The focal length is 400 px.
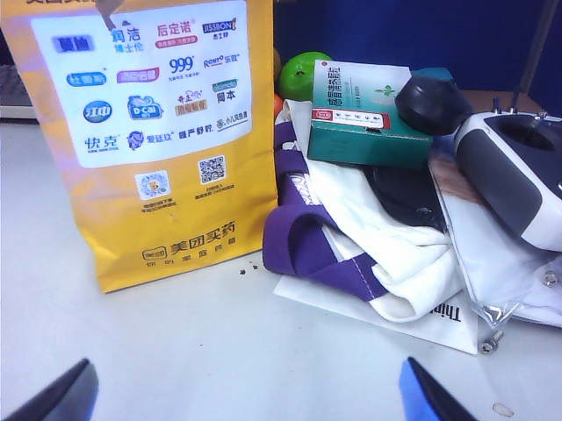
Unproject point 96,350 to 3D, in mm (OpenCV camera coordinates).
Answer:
(-128, 96, 272)

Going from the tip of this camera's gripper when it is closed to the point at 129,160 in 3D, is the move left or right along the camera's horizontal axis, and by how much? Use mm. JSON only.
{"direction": "left", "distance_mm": 90}

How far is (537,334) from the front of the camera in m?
0.287

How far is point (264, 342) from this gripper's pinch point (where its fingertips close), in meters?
0.191

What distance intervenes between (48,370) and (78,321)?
0.134 feet

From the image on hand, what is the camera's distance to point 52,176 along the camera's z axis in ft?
1.547

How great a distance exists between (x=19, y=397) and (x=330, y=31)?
0.616 meters

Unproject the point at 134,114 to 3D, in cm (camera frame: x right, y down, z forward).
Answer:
(-9.1, -5.7, 24.1)

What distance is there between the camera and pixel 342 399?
0.244 meters

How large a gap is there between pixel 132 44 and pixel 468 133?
275 mm

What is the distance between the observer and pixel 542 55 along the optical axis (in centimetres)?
61.8

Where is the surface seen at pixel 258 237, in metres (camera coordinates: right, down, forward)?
(-0.024, 0.024, 0.348)

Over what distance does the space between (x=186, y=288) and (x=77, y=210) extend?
10.1cm

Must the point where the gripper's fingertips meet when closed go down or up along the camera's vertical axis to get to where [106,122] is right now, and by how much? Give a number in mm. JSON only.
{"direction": "up", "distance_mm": 89}

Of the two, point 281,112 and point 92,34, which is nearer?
point 92,34

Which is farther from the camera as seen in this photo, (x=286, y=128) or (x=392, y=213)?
(x=286, y=128)

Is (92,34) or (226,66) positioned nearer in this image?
(92,34)

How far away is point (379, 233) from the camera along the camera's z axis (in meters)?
0.308

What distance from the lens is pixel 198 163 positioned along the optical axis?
0.274 m

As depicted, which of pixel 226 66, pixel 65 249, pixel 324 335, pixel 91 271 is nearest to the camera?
pixel 226 66

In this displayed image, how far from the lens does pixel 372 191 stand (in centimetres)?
36.2

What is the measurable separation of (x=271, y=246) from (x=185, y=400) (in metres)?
0.118

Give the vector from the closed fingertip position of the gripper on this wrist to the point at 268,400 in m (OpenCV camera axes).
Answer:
(-0.002, 0.079, 0.147)

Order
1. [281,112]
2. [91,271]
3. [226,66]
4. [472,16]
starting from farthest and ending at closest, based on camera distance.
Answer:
[472,16] > [281,112] > [91,271] > [226,66]

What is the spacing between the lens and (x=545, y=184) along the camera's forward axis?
27.9 centimetres

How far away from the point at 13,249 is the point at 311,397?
0.967 feet

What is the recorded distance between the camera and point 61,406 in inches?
3.09
